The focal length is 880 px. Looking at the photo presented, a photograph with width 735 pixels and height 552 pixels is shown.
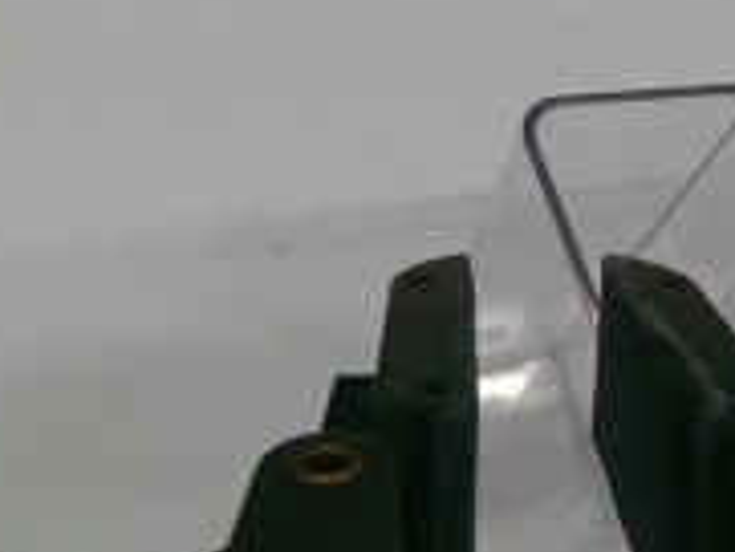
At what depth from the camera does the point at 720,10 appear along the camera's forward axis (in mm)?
296

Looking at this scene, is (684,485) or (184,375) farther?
(184,375)

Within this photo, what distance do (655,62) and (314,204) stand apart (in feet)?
0.412

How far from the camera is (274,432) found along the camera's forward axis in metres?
0.204

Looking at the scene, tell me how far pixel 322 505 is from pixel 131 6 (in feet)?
0.724

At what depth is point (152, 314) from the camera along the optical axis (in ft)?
0.706

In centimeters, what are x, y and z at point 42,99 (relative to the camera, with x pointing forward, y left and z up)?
(24.1, 8.2, 4.5)

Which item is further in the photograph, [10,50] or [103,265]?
[10,50]

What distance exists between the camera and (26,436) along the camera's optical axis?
7.77 inches

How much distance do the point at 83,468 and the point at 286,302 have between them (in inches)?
2.35

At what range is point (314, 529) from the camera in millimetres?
67

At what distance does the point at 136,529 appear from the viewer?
19.0 centimetres

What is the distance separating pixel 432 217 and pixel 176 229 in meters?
0.066

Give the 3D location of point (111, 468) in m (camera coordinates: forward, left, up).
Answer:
(0.196, 0.054, -0.042)

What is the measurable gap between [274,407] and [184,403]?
2.0 cm

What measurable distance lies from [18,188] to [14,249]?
0.057 ft

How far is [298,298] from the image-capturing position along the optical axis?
22.2 centimetres

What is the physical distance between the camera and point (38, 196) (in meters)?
0.226

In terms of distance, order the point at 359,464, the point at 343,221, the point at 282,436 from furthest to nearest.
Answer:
the point at 343,221 → the point at 282,436 → the point at 359,464

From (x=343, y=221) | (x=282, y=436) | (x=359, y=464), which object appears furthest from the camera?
(x=343, y=221)

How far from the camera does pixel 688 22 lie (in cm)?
29.1

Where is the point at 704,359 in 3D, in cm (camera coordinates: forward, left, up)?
(8.4, -3.4, -0.8)

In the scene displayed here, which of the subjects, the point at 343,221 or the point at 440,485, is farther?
the point at 343,221
